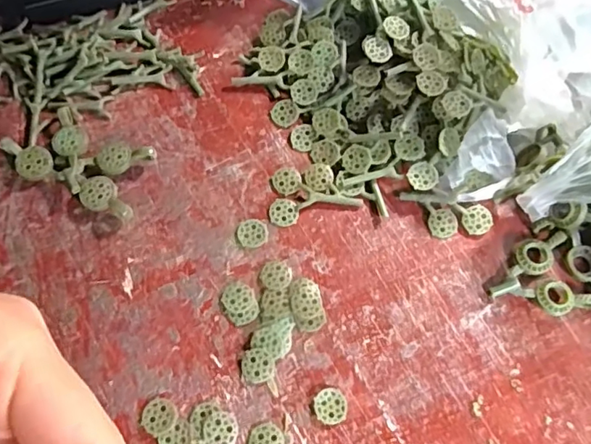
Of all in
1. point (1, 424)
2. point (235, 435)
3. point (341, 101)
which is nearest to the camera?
point (1, 424)

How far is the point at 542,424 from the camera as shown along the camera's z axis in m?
0.198

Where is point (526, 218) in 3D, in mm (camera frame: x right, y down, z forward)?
(95, -2, 228)

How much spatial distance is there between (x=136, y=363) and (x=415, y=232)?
118mm

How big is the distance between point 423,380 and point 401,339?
0.016 metres

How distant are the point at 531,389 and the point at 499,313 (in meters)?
0.028

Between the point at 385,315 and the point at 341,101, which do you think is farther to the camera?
the point at 341,101

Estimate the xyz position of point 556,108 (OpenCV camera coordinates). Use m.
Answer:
(0.102, -0.045, 0.216)

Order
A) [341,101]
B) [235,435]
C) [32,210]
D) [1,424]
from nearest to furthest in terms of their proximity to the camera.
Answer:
[1,424] → [235,435] → [32,210] → [341,101]

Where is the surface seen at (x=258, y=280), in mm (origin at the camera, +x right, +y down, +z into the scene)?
(-14, 22, 204)

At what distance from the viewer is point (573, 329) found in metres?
0.212

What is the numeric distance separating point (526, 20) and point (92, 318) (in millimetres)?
191

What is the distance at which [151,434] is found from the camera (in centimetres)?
18.0

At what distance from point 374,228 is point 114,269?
0.102 metres

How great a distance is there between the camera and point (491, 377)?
0.202m

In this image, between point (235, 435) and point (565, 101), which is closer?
point (235, 435)

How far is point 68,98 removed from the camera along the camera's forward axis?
8.71 inches

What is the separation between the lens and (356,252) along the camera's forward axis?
0.702ft

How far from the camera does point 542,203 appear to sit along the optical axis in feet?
0.672

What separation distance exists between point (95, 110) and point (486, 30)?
158 millimetres

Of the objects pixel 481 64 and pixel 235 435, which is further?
pixel 481 64

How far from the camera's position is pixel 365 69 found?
0.229m

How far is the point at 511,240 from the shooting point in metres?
0.225
